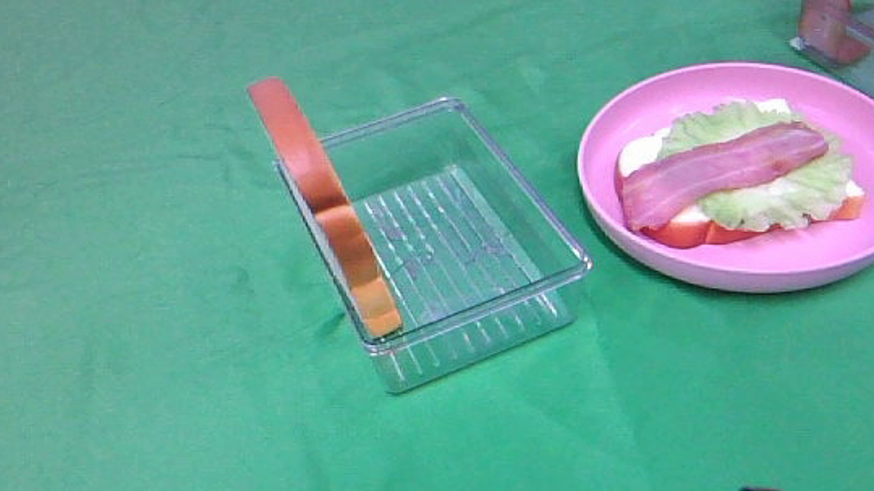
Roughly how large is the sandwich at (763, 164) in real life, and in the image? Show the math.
Physical span: about 14.1 cm
Opposite edges: (618, 192), (843, 150)
Span in pixels = sqrt((843 - 618)^2 + (192 - 150)^2) = 229 px
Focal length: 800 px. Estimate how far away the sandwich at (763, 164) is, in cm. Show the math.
Depth = focal length * physical span / span in pixels = 800 * 14.1 / 229 = 49.3 cm
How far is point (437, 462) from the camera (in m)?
0.41
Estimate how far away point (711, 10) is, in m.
0.68
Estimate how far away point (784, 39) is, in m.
0.65
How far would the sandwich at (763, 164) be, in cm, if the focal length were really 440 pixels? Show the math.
Depth = focal length * physical span / span in pixels = 440 * 14.1 / 229 = 27.1 cm
